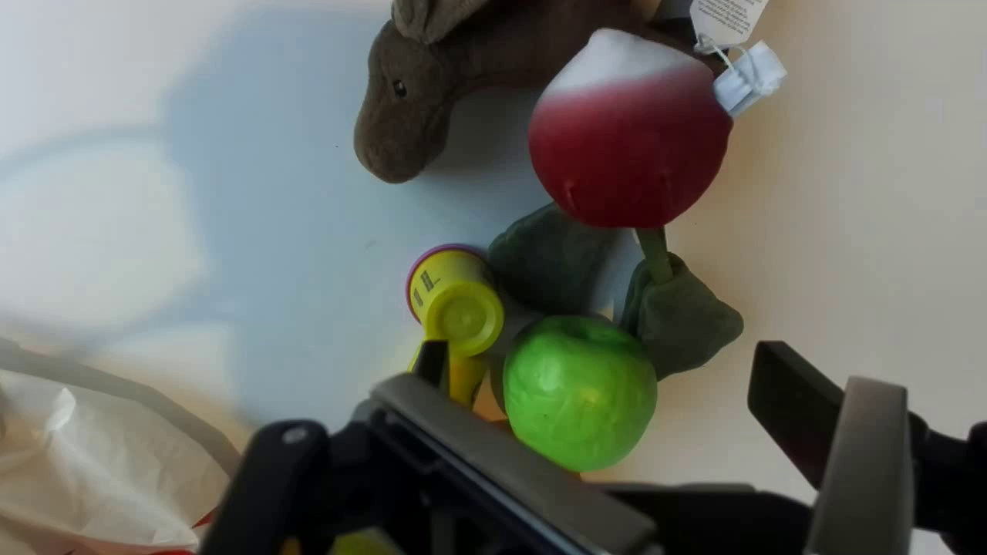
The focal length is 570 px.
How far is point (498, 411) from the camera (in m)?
0.339
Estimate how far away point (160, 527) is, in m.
0.265
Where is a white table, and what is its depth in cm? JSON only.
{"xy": [848, 193], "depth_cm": 34.1}
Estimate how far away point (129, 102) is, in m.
0.264
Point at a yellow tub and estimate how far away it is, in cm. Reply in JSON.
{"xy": [447, 286], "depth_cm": 25.8}
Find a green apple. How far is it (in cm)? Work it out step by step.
Position in the image: (579, 393)
Opposite edges: (513, 346), (643, 433)
Apparent span = sqrt((643 - 513)^2 + (433 - 346)^2) = 156 px
True span: about 7.3 cm
Distance from the camera = focal length * true span / apparent span = 570 * 7.3 / 156 = 26.7 cm
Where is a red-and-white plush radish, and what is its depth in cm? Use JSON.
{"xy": [628, 146], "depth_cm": 23.5}
